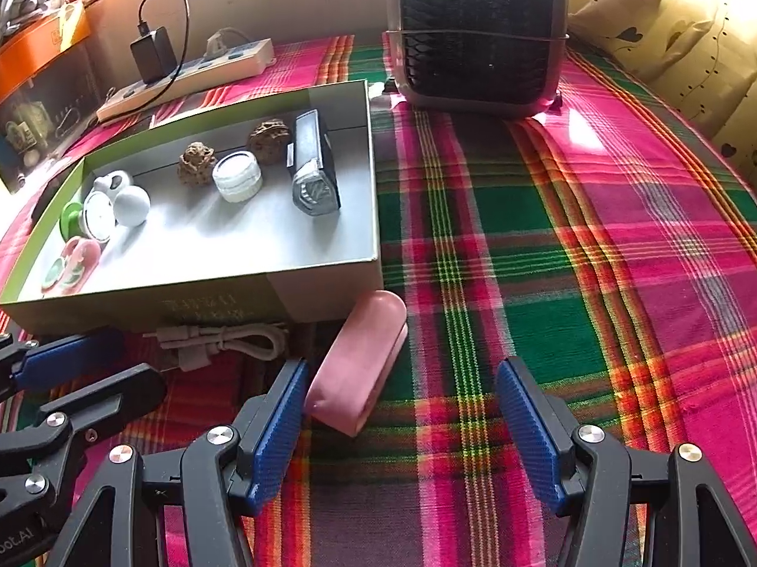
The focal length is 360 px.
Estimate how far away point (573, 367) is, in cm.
12.2
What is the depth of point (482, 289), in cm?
14.7
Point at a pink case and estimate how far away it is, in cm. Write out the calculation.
Pixel: (344, 392)
Edge pixels: (332, 344), (388, 374)
Span in pixels = √((388 − 332)² + (374 − 344)²) = 64 px
Physical span ≈ 2.0 cm
Depth = focal length × physical span ÷ span in pixels = 360 × 2.0 ÷ 64 = 11.2 cm
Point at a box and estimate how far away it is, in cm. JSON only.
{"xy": [206, 260], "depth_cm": 16.4}
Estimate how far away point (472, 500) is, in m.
0.097
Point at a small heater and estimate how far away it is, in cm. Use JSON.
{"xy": [478, 2], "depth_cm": 16.8}
